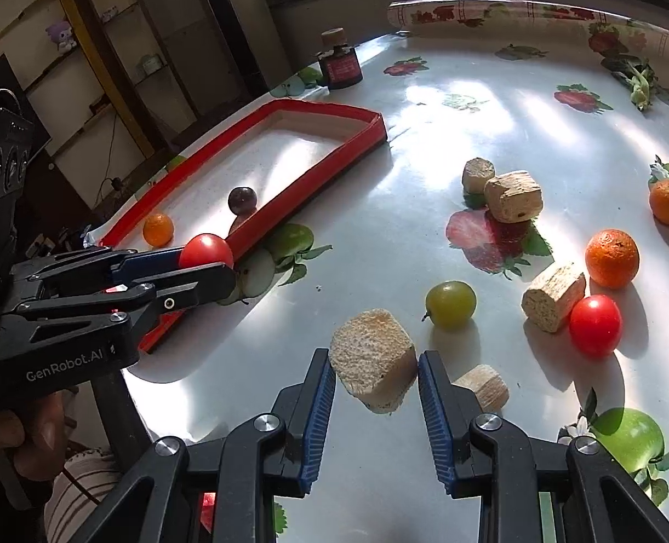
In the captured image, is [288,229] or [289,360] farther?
[288,229]

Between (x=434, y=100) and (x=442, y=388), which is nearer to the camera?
(x=442, y=388)

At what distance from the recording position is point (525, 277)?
18.3 cm

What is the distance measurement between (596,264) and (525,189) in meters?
0.068

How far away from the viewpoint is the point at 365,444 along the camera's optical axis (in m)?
0.157

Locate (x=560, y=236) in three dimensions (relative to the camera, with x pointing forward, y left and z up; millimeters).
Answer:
(190, -151, 24)

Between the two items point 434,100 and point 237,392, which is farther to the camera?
point 434,100

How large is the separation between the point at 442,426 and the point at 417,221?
0.183 meters

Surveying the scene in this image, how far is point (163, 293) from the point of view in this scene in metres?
0.145

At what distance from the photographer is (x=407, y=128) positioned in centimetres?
32.4

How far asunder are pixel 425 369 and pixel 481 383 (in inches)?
2.10

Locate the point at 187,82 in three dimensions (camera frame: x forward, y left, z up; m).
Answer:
(1.720, 0.952, 1.161)

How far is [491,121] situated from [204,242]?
0.291 m

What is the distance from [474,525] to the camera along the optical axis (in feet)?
0.371

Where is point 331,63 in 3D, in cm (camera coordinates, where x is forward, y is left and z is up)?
(42.8, 1.3, 30.4)

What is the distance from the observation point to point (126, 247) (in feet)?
1.181

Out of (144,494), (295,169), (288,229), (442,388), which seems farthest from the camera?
(295,169)

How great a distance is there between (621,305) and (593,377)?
52 millimetres

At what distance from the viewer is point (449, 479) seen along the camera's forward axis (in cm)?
6.2

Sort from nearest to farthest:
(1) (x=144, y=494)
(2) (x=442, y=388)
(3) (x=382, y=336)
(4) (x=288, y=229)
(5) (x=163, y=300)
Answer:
(1) (x=144, y=494)
(2) (x=442, y=388)
(3) (x=382, y=336)
(5) (x=163, y=300)
(4) (x=288, y=229)

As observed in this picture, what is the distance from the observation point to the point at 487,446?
6.5cm

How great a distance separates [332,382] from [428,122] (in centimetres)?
30.4

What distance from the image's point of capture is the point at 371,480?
0.471 feet
